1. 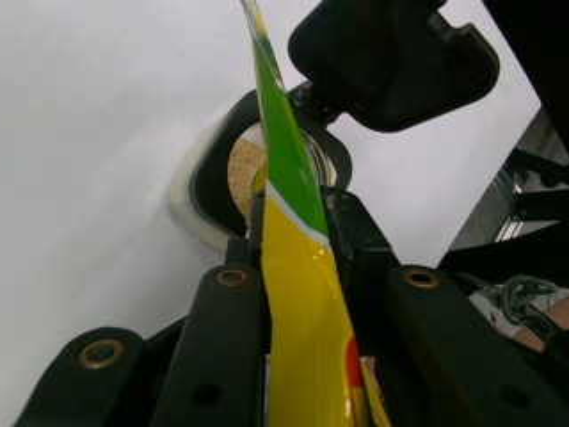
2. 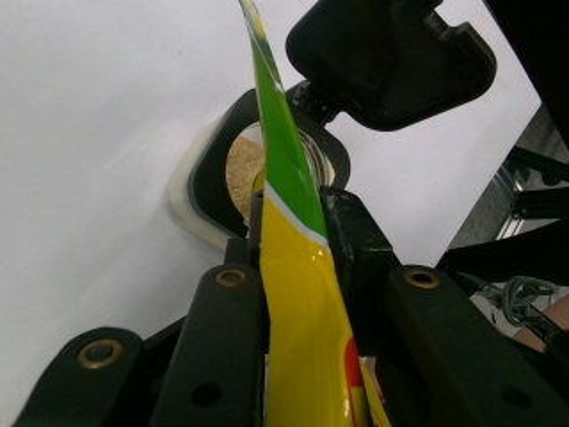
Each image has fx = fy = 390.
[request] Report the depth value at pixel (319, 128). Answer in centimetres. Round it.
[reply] About 21 cm
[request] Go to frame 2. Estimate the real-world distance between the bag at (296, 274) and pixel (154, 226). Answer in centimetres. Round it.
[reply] About 19 cm
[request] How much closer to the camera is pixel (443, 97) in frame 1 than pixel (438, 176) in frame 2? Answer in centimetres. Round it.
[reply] 19 cm
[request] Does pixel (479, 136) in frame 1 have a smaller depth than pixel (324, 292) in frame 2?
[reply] No
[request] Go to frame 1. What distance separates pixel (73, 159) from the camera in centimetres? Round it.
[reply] About 22 cm
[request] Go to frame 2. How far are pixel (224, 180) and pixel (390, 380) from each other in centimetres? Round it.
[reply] About 13 cm
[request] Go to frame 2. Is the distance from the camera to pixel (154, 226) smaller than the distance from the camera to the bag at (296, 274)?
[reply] No
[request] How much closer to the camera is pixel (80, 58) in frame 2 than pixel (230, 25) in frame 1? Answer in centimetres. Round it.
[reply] 5 cm
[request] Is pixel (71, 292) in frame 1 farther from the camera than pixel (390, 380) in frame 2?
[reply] Yes
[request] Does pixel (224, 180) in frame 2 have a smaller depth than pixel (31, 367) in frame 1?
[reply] Yes
